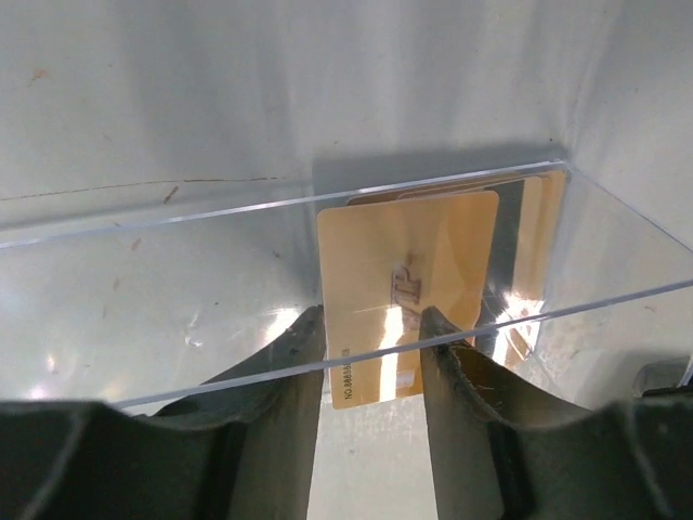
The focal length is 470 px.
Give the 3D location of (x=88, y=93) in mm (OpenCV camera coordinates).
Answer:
(-59, -38, 110)

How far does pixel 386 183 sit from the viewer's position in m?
0.136

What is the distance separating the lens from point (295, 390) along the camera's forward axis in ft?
0.310

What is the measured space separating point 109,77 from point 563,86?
0.381 feet

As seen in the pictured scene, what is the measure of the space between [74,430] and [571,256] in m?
0.166

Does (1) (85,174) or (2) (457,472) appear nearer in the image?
(2) (457,472)

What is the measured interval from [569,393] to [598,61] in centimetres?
15.6

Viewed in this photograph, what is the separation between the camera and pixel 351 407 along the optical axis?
0.194 meters

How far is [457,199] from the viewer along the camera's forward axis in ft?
0.462

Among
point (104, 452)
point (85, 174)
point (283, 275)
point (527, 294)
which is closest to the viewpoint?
point (104, 452)

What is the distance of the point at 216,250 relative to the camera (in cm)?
13.9

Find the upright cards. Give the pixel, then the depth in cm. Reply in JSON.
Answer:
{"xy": [406, 255], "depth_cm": 14.9}

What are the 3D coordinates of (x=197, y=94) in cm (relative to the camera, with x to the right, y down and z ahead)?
(-3.6, -4.0, 11.4)

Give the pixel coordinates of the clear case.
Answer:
(627, 271)

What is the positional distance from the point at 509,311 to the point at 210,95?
0.415ft

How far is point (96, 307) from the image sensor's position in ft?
0.473

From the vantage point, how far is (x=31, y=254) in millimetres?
131

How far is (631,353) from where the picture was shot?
0.208 meters

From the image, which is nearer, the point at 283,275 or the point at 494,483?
the point at 494,483
